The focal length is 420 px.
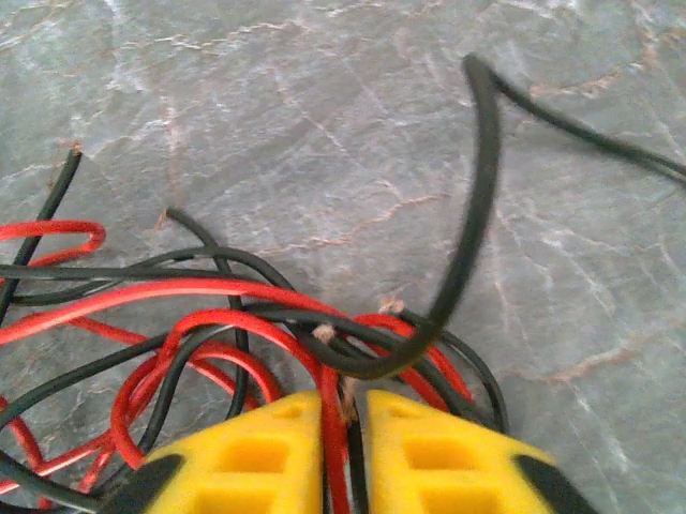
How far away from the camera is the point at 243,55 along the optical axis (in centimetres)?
12.9

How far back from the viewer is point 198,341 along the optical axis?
0.11 meters

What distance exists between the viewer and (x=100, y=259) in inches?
5.22

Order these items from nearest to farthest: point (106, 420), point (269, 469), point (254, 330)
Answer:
point (269, 469) < point (254, 330) < point (106, 420)

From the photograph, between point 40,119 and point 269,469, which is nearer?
point 269,469

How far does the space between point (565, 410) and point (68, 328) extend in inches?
5.80

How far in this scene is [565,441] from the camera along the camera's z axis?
10.3 centimetres

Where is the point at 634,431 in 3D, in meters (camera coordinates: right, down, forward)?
(0.069, 0.043, 0.101)

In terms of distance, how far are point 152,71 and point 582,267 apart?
14.1 centimetres

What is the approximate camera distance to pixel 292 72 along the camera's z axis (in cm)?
12.6

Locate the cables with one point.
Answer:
(485, 193)

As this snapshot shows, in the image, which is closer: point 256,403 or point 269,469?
point 269,469

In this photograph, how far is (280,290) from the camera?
10.7 cm

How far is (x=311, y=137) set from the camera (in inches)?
4.83

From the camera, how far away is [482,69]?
115 mm

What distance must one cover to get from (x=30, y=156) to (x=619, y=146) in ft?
0.59

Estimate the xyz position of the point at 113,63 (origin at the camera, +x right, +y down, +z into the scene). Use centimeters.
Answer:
(-7.8, -6.3, 13.8)

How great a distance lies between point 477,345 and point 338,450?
47 mm
